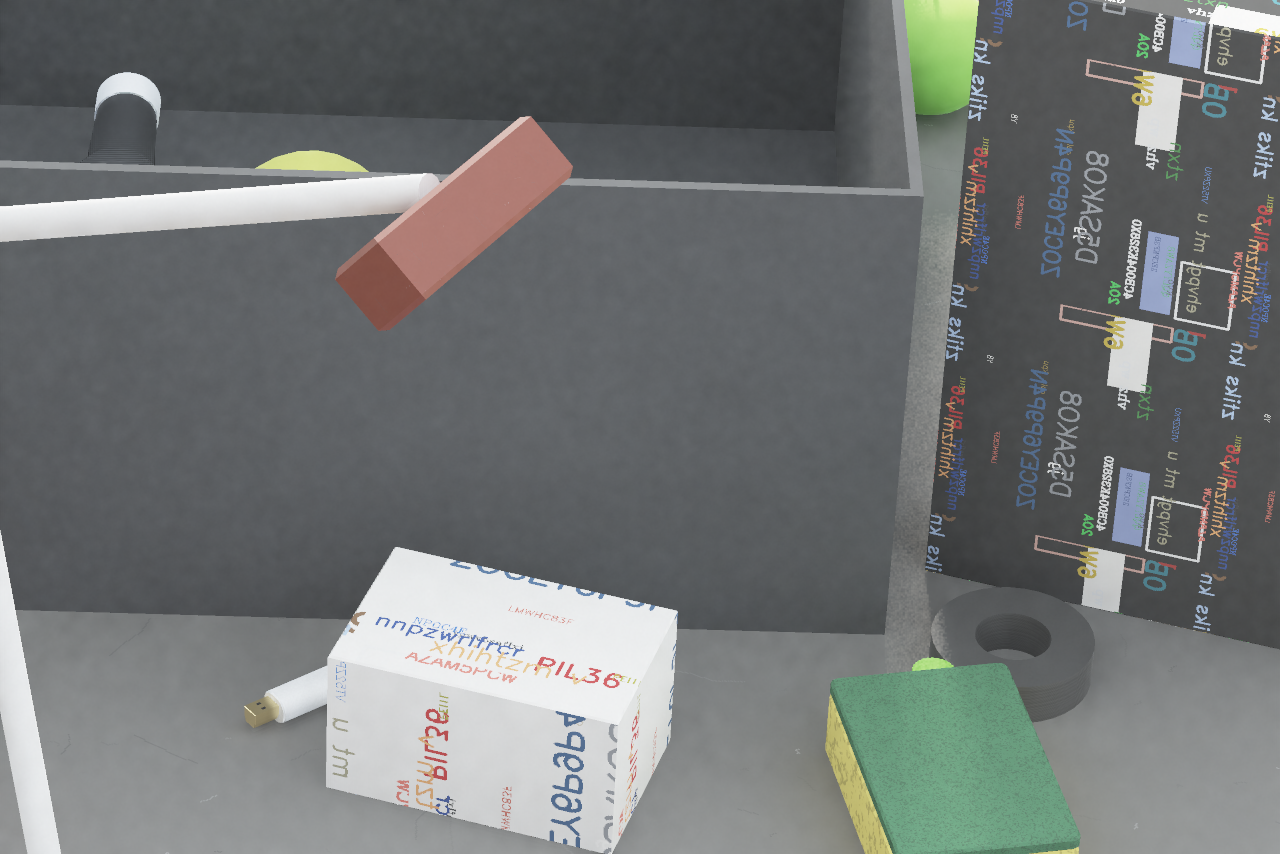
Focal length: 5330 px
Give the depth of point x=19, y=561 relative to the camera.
Approx. 2.22 meters.
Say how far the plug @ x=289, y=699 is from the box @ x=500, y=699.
Approx. 0.12 meters.
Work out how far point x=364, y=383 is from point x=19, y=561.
Approx. 0.17 meters.
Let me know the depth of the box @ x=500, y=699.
Approx. 2.10 meters.
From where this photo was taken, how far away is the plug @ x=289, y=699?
Approx. 2.18 meters.
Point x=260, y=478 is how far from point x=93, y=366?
Approx. 0.09 meters.
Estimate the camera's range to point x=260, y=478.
Approx. 2.20 meters.
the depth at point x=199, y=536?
Approx. 2.22 meters.
